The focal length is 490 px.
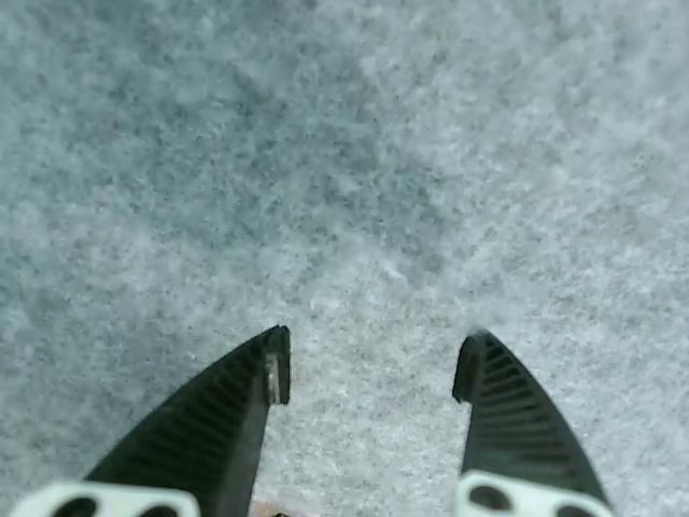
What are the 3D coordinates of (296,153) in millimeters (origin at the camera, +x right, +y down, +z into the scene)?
(-11, -26, 128)

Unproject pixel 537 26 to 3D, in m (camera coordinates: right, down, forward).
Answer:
(0.049, -0.056, 0.120)

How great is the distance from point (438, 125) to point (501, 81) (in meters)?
0.019

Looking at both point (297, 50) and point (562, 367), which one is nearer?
point (297, 50)

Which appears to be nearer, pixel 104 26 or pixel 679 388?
pixel 104 26

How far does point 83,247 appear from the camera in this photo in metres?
0.135

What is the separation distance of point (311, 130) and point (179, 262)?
52 mm

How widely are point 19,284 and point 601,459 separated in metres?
0.190

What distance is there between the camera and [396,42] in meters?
0.120

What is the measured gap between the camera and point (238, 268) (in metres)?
0.138

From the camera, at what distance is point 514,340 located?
149 millimetres

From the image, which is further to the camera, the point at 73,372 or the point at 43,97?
the point at 73,372

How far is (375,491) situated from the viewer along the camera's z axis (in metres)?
0.166

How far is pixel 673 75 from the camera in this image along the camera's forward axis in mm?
125

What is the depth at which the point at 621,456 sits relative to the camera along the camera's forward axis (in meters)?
0.165

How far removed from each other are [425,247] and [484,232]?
0.017 metres

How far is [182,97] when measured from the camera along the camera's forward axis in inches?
4.83

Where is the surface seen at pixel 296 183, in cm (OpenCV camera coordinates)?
(-1.1, -1.9, 13.1)

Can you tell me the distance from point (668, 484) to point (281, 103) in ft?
0.597

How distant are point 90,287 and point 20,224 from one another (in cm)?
2.4

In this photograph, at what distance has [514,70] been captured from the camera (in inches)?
4.86
